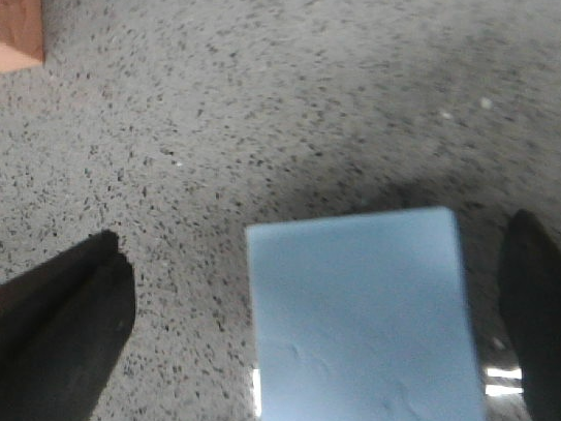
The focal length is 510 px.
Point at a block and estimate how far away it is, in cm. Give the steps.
Location: (366, 351)
Edges: (256, 340), (467, 319)
Apparent size = sqrt((467 - 256)^2 + (340 - 319)^2) = 212 px
True size ≈ 5.8 cm
Distance from the camera = focal length * true size / apparent size = 510 * 5.8 / 212 = 14.0 cm
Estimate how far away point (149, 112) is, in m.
0.23
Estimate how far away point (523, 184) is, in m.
0.19
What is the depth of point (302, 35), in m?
0.22
